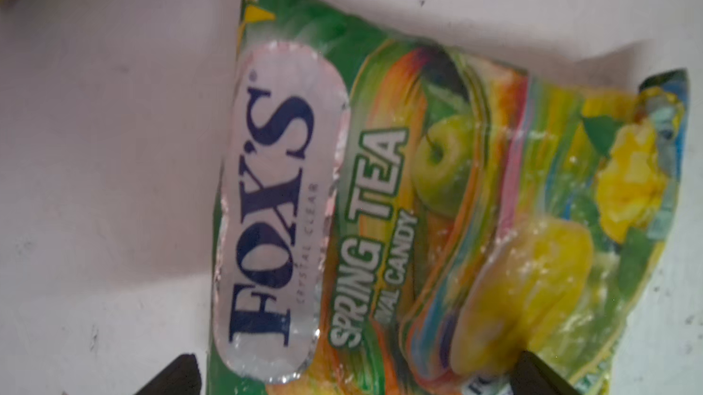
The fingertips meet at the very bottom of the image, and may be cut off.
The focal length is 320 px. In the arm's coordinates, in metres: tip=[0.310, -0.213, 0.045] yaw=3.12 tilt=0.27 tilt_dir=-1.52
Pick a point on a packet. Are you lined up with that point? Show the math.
Packet: pixel (477, 246)
Where the gripper would land: (348, 360)
Error right in the picture ≈ 0.034 m
Error up in the picture ≈ 0.041 m
Picture right, in the arm's axes = (cos(yaw), sin(yaw)) = (cos(3.12), sin(3.12)) = (-1.000, 0.022)
Picture up, in the arm's axes = (-sin(yaw), cos(yaw)) = (-0.022, -1.000)
Move = error right * picture right + error up * picture up = 0.034 * (-1.000, 0.022) + 0.041 * (-0.022, -1.000) = (-0.035, -0.040) m
Goal = tip + move = (0.310, -0.213) + (-0.035, -0.040) = (0.275, -0.253) m
Length of the move = sqrt((-0.035)^2 + (-0.040)^2) = 0.053 m
Lined up (within 0.02 m)? 0.053 >= 0.02, so no
